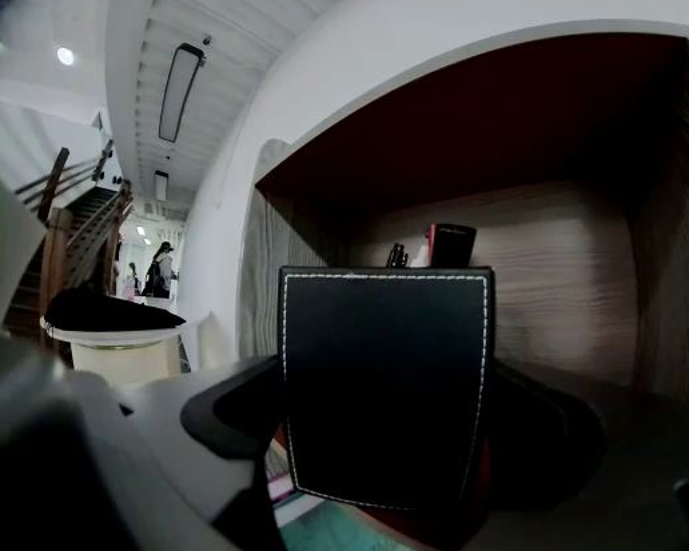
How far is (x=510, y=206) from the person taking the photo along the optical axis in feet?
0.432

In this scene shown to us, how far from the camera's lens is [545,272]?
0.111 meters

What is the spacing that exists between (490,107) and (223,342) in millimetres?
881

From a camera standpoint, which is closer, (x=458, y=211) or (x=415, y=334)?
(x=415, y=334)

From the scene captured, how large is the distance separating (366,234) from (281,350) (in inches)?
6.98

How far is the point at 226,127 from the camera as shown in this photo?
1770 mm

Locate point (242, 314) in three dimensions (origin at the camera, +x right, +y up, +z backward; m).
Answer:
(-0.089, -0.034, -0.171)

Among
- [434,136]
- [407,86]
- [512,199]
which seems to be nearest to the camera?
[407,86]

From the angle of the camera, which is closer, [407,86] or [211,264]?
[407,86]

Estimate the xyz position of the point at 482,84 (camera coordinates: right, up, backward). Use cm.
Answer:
(6.0, 8.8, -5.5)

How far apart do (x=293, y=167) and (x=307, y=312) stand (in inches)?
4.66

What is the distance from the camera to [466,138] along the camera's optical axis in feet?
0.304

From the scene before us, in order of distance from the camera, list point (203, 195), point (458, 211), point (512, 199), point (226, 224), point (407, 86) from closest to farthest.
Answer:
1. point (407, 86)
2. point (512, 199)
3. point (458, 211)
4. point (226, 224)
5. point (203, 195)

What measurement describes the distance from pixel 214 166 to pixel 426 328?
2313mm

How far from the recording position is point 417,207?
0.645 feet

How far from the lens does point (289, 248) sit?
202mm

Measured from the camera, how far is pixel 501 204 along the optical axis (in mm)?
137

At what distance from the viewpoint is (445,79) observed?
0.059 meters

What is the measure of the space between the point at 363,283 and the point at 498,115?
11.5 cm

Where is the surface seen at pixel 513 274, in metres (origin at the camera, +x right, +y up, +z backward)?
(0.136, -0.001, -0.130)

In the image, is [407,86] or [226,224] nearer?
[407,86]

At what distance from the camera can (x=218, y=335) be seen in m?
0.759

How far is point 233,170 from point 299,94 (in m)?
0.605
